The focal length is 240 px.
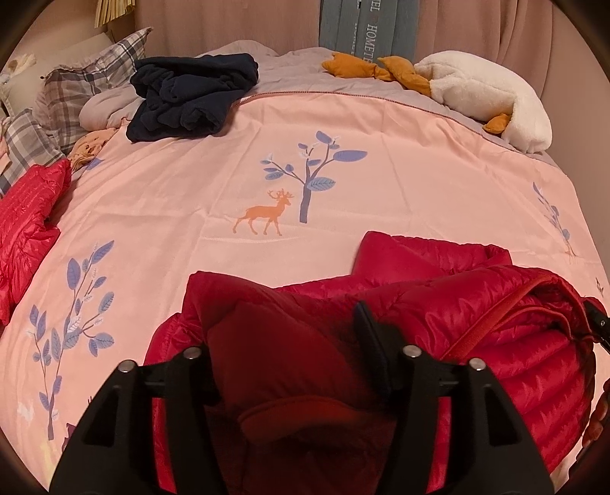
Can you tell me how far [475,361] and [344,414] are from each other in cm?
5.5

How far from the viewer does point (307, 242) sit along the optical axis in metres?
0.243

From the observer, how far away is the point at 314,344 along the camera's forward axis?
0.305ft

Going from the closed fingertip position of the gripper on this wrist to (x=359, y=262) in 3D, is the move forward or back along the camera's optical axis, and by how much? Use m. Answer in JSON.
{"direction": "forward", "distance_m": 0.074}

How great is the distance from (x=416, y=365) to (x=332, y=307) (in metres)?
0.066

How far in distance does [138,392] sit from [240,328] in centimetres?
5.2

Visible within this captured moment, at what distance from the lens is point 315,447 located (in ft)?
0.210

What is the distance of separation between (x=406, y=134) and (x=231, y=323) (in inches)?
18.07

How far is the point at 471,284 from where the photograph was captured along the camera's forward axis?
127 mm

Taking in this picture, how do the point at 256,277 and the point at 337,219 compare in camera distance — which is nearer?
the point at 256,277

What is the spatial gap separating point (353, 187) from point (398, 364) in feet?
0.858

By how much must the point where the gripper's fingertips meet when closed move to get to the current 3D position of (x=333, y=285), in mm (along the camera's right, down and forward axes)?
(24, -5, 50)

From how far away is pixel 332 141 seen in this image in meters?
0.386

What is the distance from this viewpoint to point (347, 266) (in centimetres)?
22.7

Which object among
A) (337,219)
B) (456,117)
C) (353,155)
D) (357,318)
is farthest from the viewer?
(456,117)

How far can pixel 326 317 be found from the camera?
12.2 centimetres

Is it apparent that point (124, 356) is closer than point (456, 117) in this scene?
Yes

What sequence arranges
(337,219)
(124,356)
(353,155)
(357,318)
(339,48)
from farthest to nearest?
(339,48) → (353,155) → (337,219) → (124,356) → (357,318)

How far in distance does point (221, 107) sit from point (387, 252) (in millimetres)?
381

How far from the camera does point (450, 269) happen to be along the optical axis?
0.652ft

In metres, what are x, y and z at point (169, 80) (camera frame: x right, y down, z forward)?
(-0.273, -0.343, 0.333)

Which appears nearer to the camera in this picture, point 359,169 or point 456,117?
point 359,169

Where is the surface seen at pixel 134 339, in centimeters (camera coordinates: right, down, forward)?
(-15.7, 8.7, 16.7)

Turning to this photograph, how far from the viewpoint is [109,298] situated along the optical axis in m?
0.189

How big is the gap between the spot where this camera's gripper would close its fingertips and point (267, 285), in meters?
0.089

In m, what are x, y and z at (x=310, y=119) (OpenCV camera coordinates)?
(0.016, -0.248, 0.407)

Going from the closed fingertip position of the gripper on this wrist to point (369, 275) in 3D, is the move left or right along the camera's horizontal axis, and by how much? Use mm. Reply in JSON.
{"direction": "right", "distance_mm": 55}
